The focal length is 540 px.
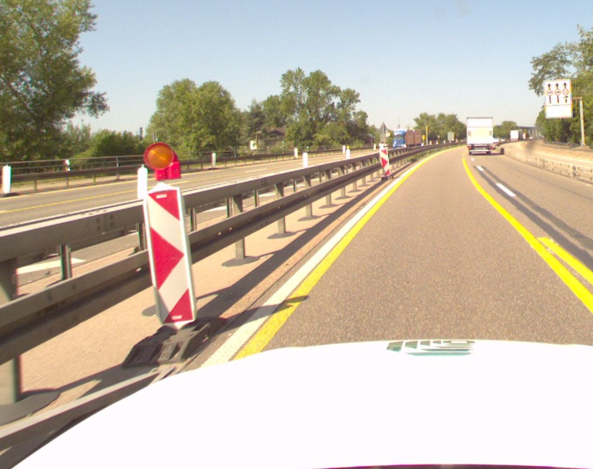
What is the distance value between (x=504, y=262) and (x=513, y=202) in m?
6.07

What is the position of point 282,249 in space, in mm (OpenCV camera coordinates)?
(-97, 190, 8191)

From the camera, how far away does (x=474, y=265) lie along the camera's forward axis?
6377mm

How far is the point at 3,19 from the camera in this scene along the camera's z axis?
32494 mm

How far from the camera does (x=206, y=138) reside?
56.8 metres

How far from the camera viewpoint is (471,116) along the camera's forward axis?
4419 cm

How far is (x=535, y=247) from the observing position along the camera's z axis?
22.9 ft

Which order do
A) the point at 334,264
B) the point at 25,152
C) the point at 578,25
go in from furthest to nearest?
1. the point at 578,25
2. the point at 25,152
3. the point at 334,264

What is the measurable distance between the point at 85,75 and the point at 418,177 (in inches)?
1129

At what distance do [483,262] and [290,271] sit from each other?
7.56 feet

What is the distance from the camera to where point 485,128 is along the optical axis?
1730 inches

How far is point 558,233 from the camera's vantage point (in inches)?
308

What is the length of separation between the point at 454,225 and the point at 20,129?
31.6 metres

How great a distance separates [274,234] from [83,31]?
3216cm

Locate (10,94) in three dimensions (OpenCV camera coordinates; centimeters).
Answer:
(-1587, -825, 3518)

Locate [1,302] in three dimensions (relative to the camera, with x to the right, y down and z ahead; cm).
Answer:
(-168, 36, 390)

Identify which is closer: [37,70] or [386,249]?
[386,249]

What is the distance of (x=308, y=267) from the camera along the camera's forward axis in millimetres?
6797

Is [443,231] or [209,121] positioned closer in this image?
[443,231]

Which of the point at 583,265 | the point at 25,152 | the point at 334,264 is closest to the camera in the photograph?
the point at 583,265

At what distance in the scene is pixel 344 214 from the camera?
11.1 metres

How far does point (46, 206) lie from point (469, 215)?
15.2 m

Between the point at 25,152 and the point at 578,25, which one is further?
the point at 578,25
